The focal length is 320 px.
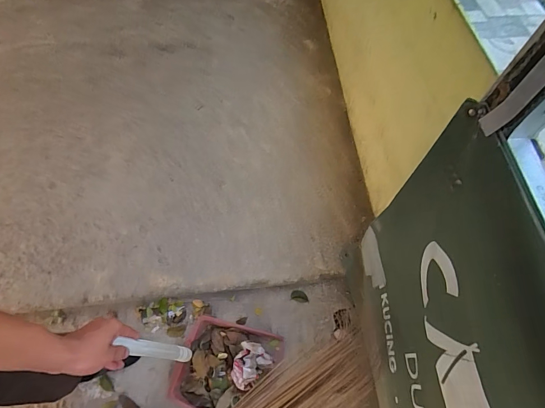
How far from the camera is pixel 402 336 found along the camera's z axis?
71.6 centimetres

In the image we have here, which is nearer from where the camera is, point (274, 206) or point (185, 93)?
point (274, 206)

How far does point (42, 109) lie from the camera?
1351mm

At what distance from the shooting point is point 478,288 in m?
0.486

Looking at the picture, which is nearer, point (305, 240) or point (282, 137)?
point (305, 240)

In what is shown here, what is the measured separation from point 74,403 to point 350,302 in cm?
85.2

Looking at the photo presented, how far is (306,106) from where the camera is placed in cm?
138.6

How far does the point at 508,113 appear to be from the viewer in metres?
0.423

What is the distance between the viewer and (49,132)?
4.248 feet

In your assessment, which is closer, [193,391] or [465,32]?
[465,32]

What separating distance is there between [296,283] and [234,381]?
0.330 meters

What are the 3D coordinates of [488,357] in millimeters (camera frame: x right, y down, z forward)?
(315, 223, 469)

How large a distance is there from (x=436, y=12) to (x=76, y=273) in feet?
3.880

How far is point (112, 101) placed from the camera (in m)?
1.337

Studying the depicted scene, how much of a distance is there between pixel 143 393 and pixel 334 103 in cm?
124.1

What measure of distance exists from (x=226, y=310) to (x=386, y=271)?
51.5cm

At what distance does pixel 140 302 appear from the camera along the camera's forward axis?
1.017 metres

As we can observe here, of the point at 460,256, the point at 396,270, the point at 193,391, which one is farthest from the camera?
the point at 193,391

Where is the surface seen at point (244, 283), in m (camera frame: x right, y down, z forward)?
(-0.089, 0.250, 1.015)

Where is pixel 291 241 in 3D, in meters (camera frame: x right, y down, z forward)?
(0.063, 0.127, 1.079)

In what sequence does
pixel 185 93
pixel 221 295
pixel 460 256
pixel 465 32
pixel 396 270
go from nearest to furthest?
pixel 460 256
pixel 465 32
pixel 396 270
pixel 221 295
pixel 185 93

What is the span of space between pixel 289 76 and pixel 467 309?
1.250 meters

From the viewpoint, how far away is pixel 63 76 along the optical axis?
1412 millimetres
